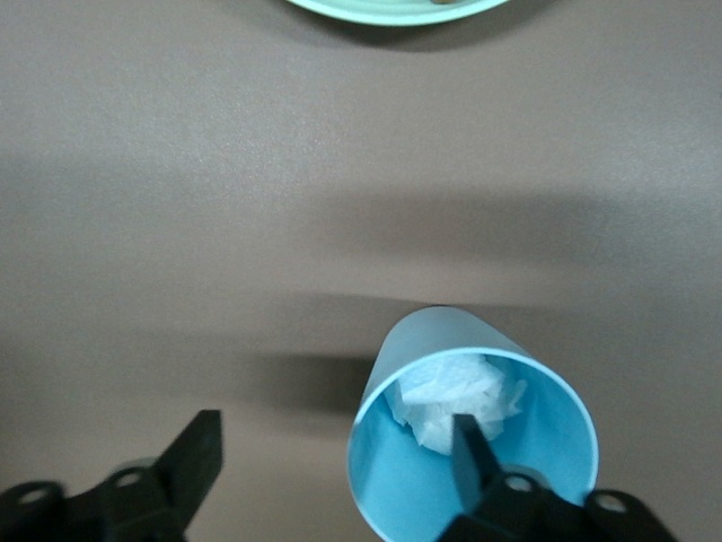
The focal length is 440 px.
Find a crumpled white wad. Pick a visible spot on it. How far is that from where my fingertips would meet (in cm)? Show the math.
Where the fingertips would meet: pixel (337, 441), depth ≈ 16.4 cm
Crumpled white wad: pixel (451, 398), depth ≈ 17.4 cm
Ahead = object depth - fingertip depth = 17.4 - 16.4 = 1.0 cm
Right of the fingertips ≈ 4.5 cm
Down from the fingertips ≈ -1.4 cm
Distance = √(ahead² + right² + down²) = √(1.0² + 4.5² + (-1.4)²) = 4.8 cm
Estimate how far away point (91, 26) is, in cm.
19.0
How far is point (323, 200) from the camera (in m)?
0.20
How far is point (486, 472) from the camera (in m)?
0.12
